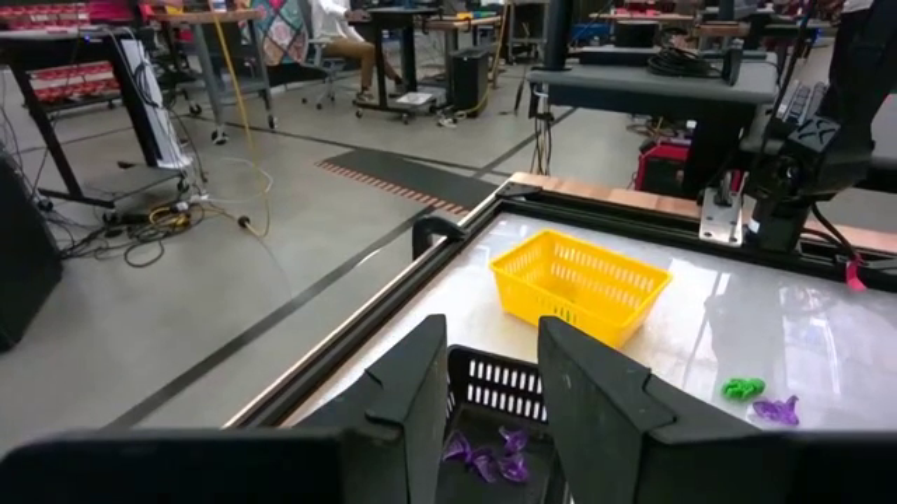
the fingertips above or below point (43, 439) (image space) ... above
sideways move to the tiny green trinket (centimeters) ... right: 23
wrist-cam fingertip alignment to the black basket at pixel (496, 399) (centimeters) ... right: 2, down: 18
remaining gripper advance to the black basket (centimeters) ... 21
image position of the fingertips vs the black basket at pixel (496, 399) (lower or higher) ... higher
